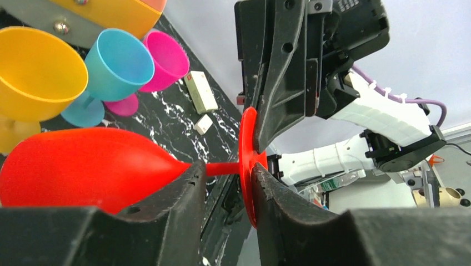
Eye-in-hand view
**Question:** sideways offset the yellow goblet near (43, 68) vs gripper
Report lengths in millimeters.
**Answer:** left 221 millimeters

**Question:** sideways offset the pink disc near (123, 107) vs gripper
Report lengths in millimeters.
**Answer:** left 215 millimeters

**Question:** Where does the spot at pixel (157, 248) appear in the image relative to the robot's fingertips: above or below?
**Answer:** below

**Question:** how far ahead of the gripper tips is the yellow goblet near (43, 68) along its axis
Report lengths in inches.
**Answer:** 6.3 inches

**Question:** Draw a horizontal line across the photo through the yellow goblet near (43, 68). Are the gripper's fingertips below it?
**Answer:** yes

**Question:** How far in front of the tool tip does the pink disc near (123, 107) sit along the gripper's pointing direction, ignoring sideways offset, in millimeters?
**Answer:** 269 millimeters

